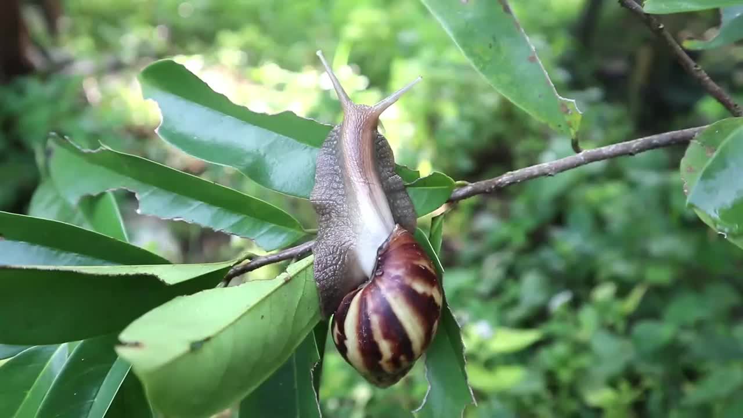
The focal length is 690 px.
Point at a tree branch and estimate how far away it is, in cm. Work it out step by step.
Location: (507, 182)
Endpoints: (224, 279), (703, 126)
Size in pixels = √((703 − 224)² + (279 − 126)²) = 503 px
Actual size ≈ 17.2 cm
Depth = focal length × actual size / size in pixels = 690 × 17.2 / 503 = 23.6 cm
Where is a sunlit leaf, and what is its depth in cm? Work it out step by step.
Location: (242, 133)
Endpoints: (144, 93), (425, 209)
Size in pixels = √((425 − 144)² + (209 − 93)²) = 304 px
Actual size ≈ 11.3 cm
Depth = focal length × actual size / size in pixels = 690 × 11.3 / 304 = 25.6 cm
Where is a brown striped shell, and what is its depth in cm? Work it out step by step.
Location: (390, 312)
Endpoints: (366, 378), (415, 242)
Size in pixels = √((415 − 366)² + (378 − 242)²) = 145 px
Actual size ≈ 5.0 cm
Depth = focal length × actual size / size in pixels = 690 × 5.0 / 145 = 23.8 cm
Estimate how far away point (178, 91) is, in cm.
25.8
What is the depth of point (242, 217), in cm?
25.3
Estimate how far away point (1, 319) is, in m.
0.201
